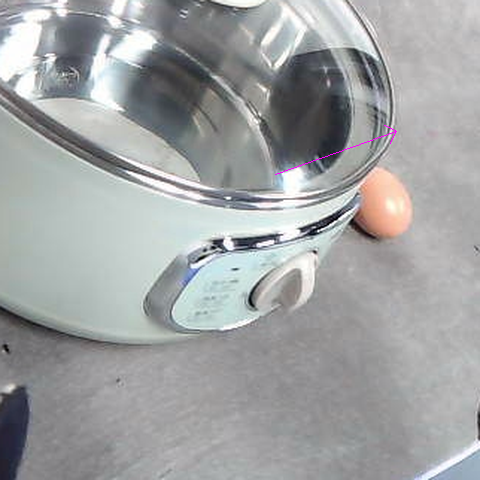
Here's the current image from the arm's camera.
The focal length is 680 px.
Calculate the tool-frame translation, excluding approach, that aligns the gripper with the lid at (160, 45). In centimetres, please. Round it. 6cm left; 6cm up.
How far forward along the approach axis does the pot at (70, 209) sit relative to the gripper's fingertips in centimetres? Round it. 14cm.
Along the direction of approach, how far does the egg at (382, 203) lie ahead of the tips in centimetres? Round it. 37cm.
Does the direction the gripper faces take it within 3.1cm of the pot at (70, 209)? No.
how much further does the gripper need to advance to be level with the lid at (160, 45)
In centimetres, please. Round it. 31cm.
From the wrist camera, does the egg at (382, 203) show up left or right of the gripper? Right.
